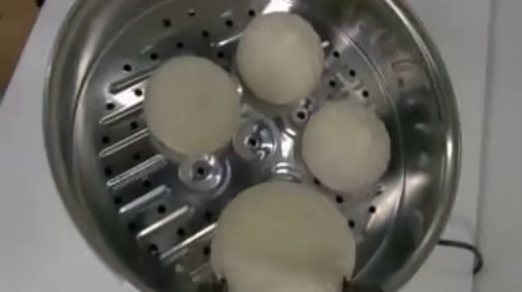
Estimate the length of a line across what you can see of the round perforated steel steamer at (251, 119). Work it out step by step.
Real size ≈ 29.5 cm
Edge pixels: (44, 119), (456, 119)
Apparent size = 456 − 44 = 412 px
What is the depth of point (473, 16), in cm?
67.8
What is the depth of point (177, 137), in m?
0.34
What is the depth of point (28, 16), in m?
1.27
